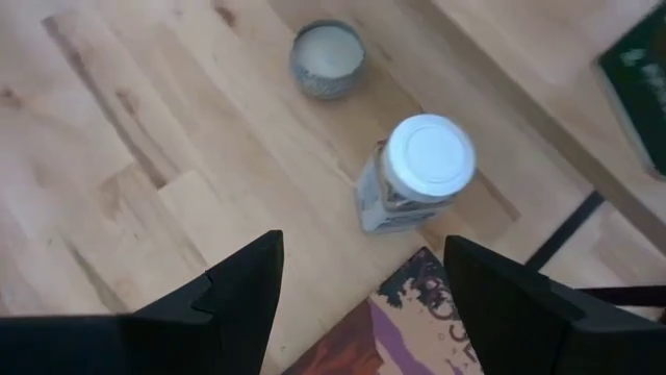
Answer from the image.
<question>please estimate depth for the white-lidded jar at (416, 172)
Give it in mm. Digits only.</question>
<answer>163</answer>
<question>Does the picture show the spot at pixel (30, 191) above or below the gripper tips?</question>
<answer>Above</answer>
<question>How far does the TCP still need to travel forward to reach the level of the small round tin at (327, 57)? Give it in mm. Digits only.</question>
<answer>191</answer>
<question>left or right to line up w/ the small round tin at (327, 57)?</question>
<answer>left</answer>
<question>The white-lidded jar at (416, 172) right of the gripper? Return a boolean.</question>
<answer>True</answer>
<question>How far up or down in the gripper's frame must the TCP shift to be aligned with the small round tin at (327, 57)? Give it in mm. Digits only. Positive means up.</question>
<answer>60</answer>
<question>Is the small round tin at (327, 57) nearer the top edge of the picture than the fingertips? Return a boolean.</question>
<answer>True</answer>
